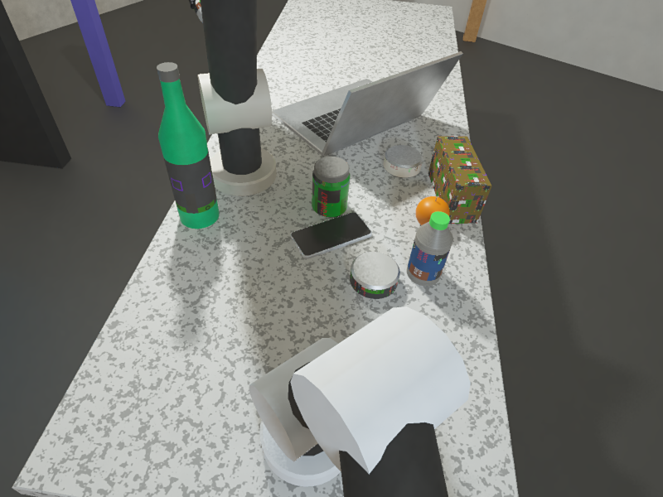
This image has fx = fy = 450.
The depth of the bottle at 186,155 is 74.9 cm.
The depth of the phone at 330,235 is 86.5 cm.
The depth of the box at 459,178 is 85.9 cm.
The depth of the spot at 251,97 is 81.5 cm.
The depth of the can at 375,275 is 76.8 cm.
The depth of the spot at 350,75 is 133.0 cm.
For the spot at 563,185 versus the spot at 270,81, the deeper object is the spot at 563,185.
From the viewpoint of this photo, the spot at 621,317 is 174.0 cm away.
